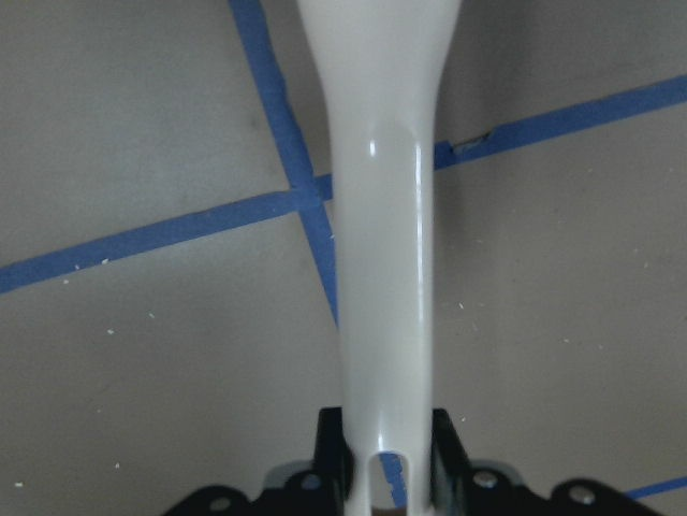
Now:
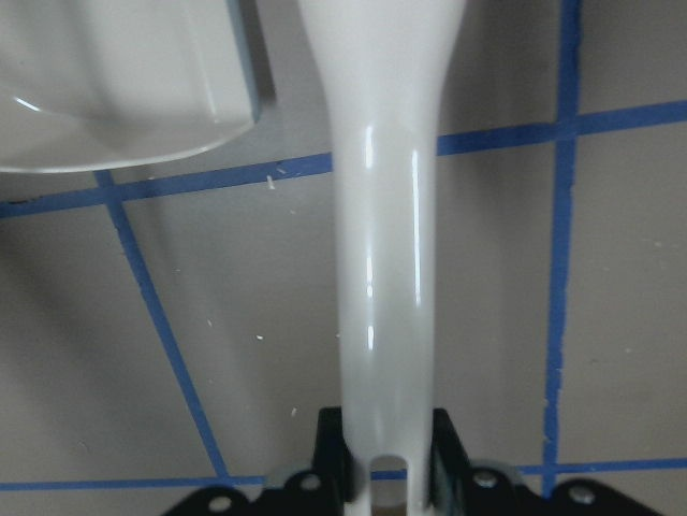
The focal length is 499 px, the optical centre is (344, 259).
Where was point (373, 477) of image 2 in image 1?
moved
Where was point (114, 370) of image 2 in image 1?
out of view
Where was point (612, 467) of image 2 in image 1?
out of view
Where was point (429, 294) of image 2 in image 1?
moved
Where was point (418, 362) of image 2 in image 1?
moved
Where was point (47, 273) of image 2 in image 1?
out of view
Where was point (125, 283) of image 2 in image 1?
out of view
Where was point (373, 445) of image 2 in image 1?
moved
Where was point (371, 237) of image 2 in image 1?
moved
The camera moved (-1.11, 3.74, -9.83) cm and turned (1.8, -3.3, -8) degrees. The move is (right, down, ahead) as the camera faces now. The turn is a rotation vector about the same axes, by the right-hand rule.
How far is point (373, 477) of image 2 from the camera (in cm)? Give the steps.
Match in image 1: it moved, so can't triangulate
Depth by eye ≈ 14.2 cm
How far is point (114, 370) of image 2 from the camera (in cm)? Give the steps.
Match in image 1: out of view, so can't triangulate
Depth by eye ≈ 36.2 cm
